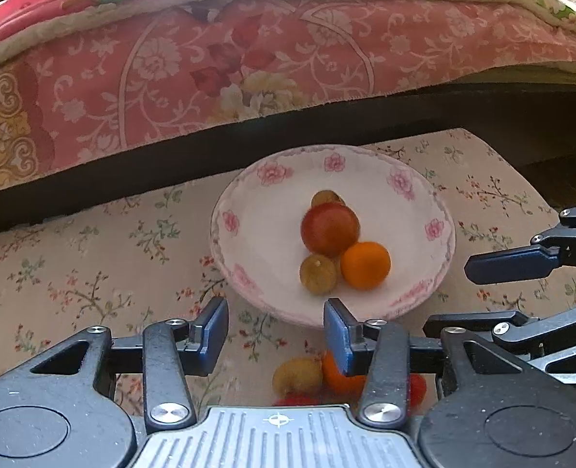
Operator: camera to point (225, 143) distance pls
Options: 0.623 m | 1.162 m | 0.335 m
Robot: 0.335 m
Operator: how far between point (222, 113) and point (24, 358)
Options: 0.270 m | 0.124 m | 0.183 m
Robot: 0.270 m
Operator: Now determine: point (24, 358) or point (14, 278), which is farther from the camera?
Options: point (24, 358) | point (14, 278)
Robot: point (14, 278)
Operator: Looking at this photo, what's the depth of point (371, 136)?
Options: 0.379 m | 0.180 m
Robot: 0.379 m
